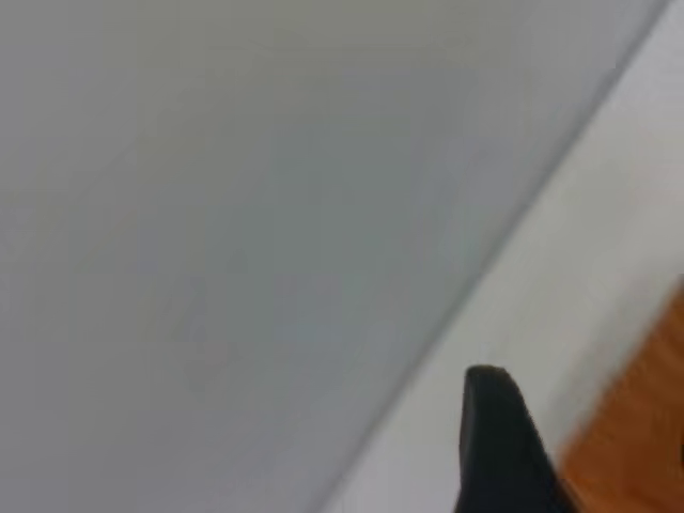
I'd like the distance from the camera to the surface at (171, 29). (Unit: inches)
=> 18.1 inches
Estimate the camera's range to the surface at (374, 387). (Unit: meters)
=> 0.734 meters
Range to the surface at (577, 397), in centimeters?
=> 65.4 centimeters
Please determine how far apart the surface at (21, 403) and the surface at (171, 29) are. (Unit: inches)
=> 12.3 inches
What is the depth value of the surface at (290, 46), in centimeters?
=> 51.5 centimeters
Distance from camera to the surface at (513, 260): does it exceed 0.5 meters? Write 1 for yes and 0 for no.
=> 1
